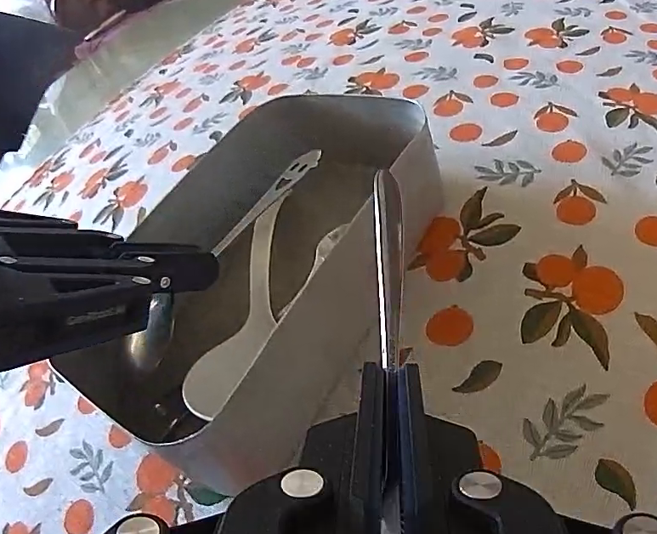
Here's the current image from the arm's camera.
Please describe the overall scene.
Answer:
A table is covered with a pale cloth printed with orange fruit and leaves, and an open grey metal container holding several utensils rests on it. A black gripper in the foreground holds a shiny metal utensil upright, while another black mechanical device extends over the container from the left.
how far apart the worktop at (x=605, y=154) and point (x=593, y=423)
Round it.
Answer:
Around 17 centimeters.
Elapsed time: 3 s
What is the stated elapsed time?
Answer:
The stated elapsed time is 3 seconds.
distance camera the worktop at (x=605, y=154)
Round it.
Answer:
Around 26 centimeters.
Could you estimate how far point (x=593, y=423) is from the camera? Round it.
Answer:
Around 17 centimeters.
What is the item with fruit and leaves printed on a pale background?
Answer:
It is a tablecloth.
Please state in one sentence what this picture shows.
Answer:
The picture shows a black gripper holding a shiny metal utensil beside a grey metal container of utensils on a patterned tablecloth.
